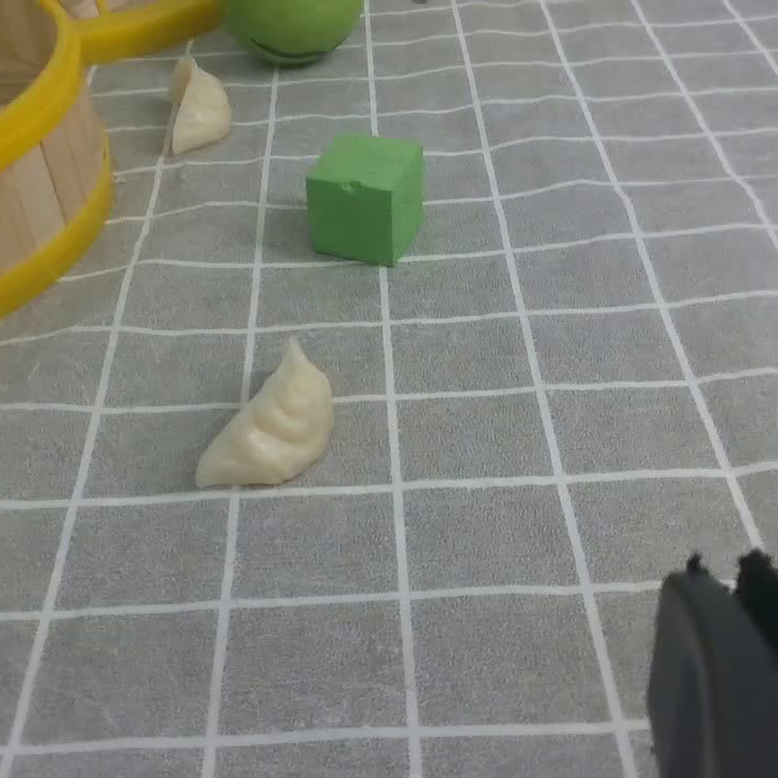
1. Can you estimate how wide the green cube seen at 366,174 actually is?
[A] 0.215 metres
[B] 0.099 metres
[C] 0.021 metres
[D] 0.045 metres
D
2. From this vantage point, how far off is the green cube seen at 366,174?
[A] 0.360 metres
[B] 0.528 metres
A
